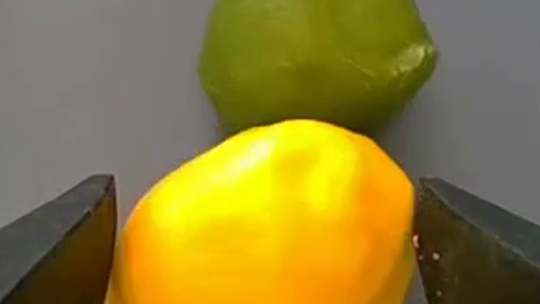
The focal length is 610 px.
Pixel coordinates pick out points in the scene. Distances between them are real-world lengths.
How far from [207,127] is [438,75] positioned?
0.06 meters

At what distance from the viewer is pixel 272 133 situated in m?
0.10

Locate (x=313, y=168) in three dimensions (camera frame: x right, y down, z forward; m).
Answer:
(0.007, 0.002, 0.096)

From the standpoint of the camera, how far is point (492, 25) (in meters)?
0.17

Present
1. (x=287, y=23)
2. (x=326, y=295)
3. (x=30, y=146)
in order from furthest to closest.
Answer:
(x=30, y=146)
(x=287, y=23)
(x=326, y=295)

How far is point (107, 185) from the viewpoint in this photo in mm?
97

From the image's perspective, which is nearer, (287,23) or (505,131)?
(287,23)

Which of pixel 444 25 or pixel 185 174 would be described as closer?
pixel 185 174

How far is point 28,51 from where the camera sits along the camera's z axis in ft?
0.49

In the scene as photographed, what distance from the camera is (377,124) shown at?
128 millimetres

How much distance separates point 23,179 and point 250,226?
71 mm

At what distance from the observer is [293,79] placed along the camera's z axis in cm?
11.9

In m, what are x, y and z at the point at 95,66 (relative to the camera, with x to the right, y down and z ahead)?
(-0.045, -0.022, 0.149)

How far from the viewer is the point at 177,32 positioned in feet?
0.51

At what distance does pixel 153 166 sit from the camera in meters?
0.14

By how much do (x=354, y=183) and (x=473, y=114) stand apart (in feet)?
0.24
